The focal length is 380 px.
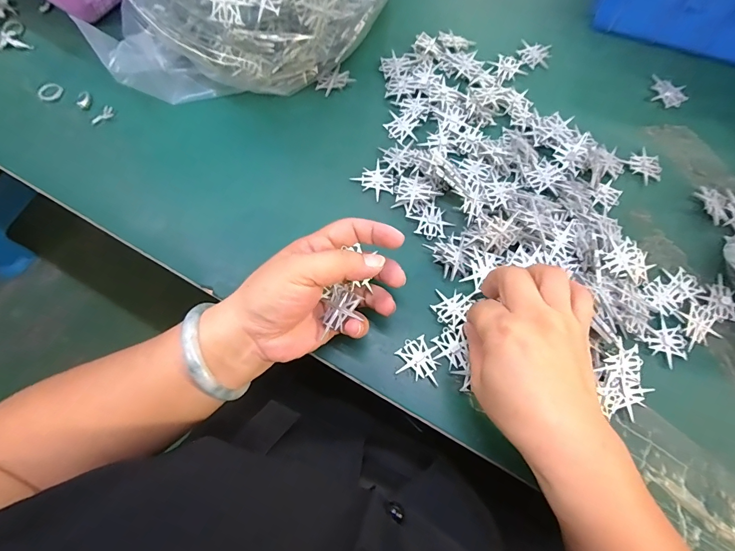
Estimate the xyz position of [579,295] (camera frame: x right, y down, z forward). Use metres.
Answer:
(0.140, 0.014, 0.242)

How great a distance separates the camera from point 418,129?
36.2cm

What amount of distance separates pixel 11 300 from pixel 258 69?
1173 mm

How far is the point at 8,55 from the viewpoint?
1.306 feet

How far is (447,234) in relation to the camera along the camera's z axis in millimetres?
329

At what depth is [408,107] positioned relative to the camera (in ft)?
1.210

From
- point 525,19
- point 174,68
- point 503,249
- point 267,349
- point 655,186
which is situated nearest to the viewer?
point 267,349

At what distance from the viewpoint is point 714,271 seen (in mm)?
313

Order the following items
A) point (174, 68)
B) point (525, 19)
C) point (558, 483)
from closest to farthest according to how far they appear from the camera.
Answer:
point (558, 483)
point (174, 68)
point (525, 19)

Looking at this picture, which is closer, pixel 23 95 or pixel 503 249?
pixel 503 249

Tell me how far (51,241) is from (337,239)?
1169 mm

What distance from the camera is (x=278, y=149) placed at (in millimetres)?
366

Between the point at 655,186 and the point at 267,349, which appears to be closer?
the point at 267,349

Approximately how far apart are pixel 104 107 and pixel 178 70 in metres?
0.080

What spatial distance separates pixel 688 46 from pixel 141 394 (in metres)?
0.586

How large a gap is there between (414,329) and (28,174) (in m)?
0.365

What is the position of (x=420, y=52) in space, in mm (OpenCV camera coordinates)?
(56, -228, 389)

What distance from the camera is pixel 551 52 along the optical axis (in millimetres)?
392

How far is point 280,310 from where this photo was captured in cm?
23.0

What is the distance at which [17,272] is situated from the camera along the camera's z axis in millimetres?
1087

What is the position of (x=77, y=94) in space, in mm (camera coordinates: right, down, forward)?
(-283, -177, 382)

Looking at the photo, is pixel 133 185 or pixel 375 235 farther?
pixel 133 185

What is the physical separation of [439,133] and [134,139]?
0.956 ft
